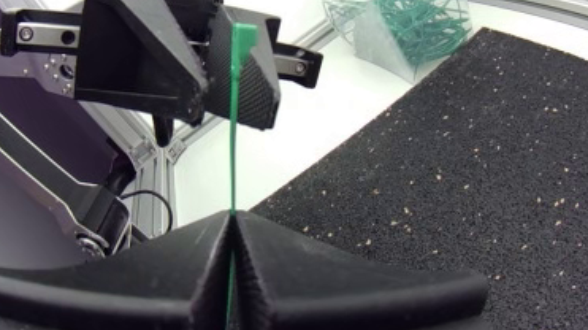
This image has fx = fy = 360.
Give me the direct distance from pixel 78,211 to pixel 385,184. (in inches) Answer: about 15 in
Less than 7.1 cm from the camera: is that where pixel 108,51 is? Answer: nope
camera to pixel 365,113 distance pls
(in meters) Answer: about 0.53 m
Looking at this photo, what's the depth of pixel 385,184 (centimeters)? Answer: about 40 cm
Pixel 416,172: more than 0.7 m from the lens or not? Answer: nope
